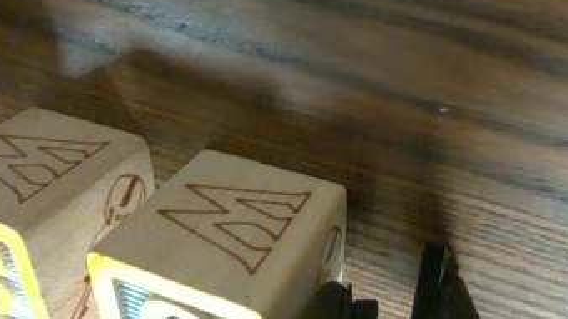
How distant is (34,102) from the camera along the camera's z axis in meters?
0.123

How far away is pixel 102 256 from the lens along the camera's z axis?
0.275 ft

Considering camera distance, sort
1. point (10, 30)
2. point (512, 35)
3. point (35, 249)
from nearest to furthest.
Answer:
1. point (512, 35)
2. point (35, 249)
3. point (10, 30)

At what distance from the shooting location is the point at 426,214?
9.1cm

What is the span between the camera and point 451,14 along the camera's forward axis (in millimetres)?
72

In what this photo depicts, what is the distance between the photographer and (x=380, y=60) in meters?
0.081

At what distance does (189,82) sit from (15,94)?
0.047m

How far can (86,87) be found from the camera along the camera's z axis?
113 millimetres

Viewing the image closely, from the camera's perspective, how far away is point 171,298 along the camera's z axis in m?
0.081

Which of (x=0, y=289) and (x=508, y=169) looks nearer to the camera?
(x=508, y=169)

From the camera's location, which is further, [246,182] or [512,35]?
[246,182]

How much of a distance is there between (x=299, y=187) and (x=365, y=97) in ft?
0.067

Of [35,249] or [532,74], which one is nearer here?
[532,74]

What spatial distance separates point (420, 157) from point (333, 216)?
0.70 inches

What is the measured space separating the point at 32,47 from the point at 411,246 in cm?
8.4

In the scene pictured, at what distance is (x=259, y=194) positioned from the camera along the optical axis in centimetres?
9.4

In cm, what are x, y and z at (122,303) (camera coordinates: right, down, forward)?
(-2.4, 2.1, 8.7)

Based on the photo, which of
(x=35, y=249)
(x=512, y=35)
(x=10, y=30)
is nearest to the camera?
(x=512, y=35)

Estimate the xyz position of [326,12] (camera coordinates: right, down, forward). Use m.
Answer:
(0.007, -0.022, 0.081)

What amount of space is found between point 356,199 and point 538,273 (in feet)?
0.108

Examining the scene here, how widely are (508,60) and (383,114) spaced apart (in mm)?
22

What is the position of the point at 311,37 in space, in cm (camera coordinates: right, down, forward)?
(0.5, -1.9, 8.4)

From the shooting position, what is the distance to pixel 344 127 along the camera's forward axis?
9.0 centimetres
